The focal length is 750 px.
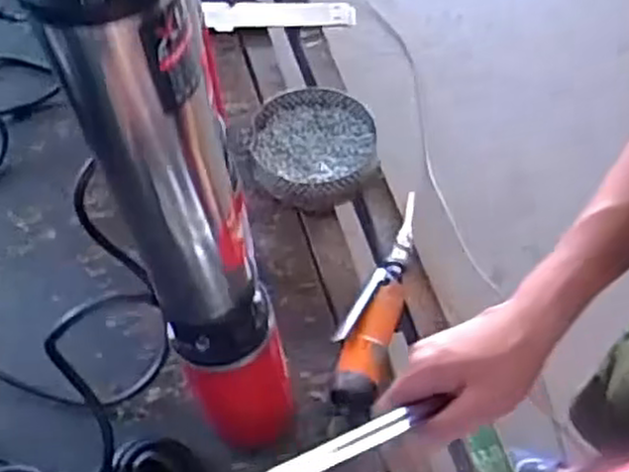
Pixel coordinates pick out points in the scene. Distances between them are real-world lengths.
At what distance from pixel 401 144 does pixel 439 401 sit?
1921 mm

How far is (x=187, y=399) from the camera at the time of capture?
68.2 cm

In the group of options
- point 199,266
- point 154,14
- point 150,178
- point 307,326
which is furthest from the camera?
point 307,326

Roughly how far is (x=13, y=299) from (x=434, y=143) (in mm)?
1776

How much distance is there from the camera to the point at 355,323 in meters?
0.683

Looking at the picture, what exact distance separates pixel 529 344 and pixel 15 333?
48.5 cm

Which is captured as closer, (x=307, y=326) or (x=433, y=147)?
(x=307, y=326)

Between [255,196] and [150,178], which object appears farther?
[255,196]

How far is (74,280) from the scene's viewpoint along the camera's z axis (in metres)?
0.774

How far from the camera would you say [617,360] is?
0.816 meters

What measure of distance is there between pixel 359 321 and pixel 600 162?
1950 millimetres

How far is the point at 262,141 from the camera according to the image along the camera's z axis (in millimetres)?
835

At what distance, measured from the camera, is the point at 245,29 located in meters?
0.975

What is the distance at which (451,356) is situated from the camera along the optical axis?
1.607ft

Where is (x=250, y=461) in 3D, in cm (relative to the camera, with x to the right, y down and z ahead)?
(-5.5, 19.4, 64.8)

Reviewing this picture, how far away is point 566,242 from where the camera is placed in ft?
1.600

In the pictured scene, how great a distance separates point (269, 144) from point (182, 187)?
423 millimetres

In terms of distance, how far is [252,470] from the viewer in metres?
0.647

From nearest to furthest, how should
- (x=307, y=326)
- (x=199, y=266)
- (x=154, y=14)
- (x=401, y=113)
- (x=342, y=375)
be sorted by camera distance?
(x=154, y=14)
(x=199, y=266)
(x=342, y=375)
(x=307, y=326)
(x=401, y=113)

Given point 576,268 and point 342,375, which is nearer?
point 576,268

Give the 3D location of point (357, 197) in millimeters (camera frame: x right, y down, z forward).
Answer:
(46, -41, 809)

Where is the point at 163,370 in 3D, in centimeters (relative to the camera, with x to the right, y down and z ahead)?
(-13.9, 12.4, 70.3)

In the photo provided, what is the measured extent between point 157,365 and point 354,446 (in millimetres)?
294
